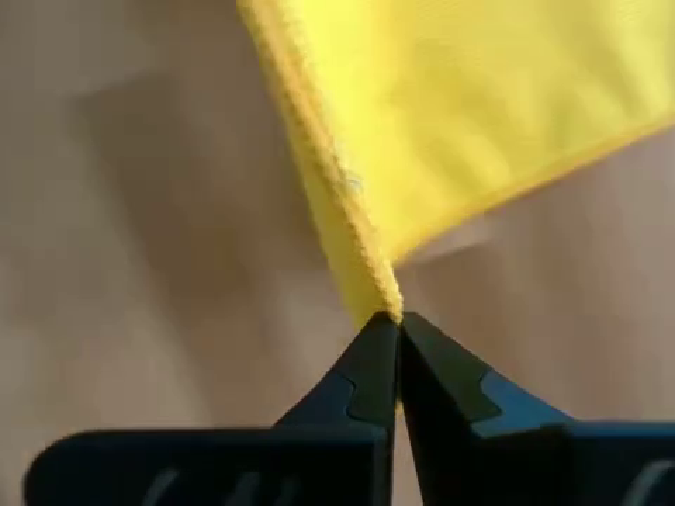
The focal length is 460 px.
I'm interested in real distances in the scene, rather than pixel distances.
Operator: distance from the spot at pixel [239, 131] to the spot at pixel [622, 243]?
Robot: roughly 16.0 cm
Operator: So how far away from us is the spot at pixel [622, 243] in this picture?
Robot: roughly 18.3 cm
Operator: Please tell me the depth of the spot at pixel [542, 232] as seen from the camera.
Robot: roughly 18.1 cm
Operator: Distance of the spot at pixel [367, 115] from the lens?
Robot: roughly 16.7 cm
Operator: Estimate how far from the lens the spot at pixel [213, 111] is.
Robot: roughly 17.0 cm
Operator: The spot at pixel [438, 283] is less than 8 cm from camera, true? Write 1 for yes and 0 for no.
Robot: 0
